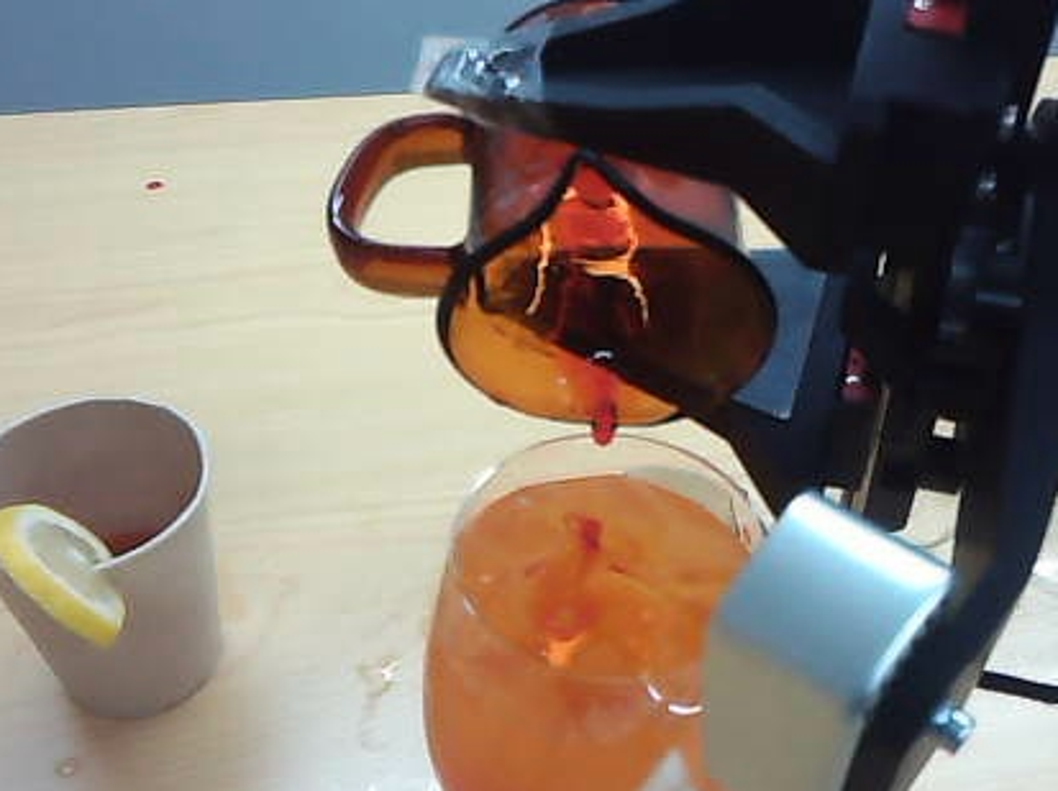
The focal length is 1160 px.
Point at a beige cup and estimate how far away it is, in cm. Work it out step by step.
Location: (119, 467)
Edges: (70, 406), (95, 712)
Apparent size = sqrt((95 - 70)^2 + (712 - 406)^2) = 307 px
Actual size ≈ 10.5 cm
Depth = focal length * actual size / apparent size = 1160 * 10.5 / 307 = 39.7 cm
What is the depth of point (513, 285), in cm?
21.1
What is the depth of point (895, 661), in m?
0.138
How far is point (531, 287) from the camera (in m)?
0.212
